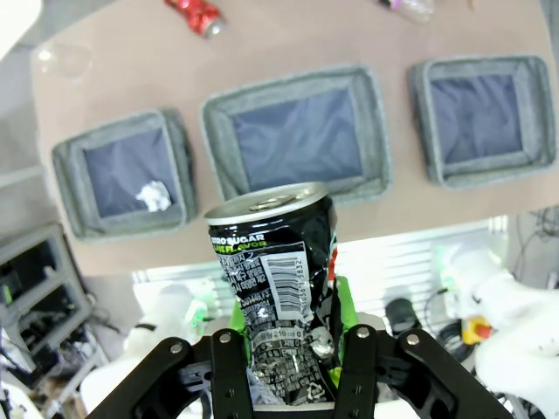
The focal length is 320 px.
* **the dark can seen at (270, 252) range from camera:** 4.4 in
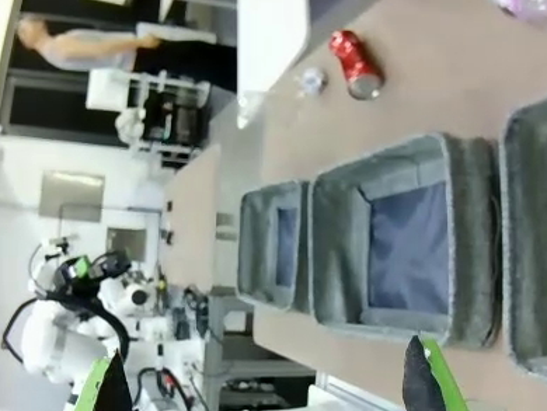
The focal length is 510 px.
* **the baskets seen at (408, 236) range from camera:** 25.7 in
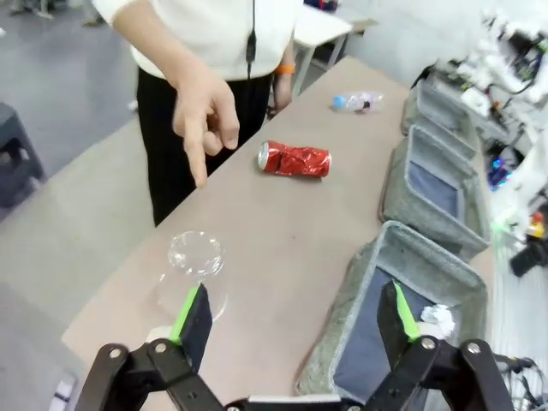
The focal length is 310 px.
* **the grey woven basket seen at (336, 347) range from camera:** 11.9 in
